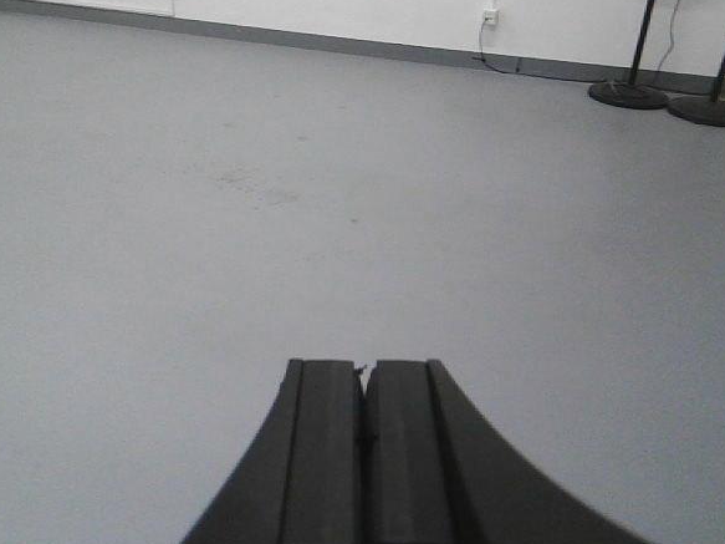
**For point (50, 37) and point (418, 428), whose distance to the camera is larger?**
point (50, 37)

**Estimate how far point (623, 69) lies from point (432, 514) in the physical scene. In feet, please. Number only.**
12

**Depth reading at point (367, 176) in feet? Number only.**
8

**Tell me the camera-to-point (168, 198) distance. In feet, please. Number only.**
7

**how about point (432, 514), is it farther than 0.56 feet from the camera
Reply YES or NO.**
NO

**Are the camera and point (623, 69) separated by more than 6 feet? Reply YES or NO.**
YES

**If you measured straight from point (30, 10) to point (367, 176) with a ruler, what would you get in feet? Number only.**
11

